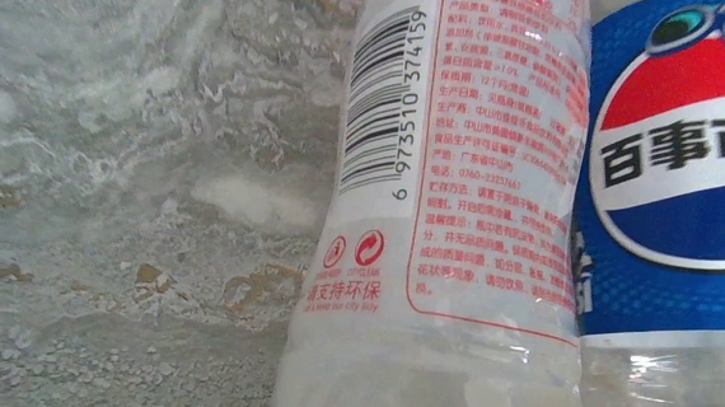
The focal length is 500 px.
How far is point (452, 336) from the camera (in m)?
0.07
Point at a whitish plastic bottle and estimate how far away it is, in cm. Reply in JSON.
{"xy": [433, 279], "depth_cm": 7.5}
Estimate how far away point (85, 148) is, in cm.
13.1
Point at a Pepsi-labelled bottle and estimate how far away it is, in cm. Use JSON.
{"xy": [697, 177], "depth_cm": 10.0}
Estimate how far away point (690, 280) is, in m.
0.10
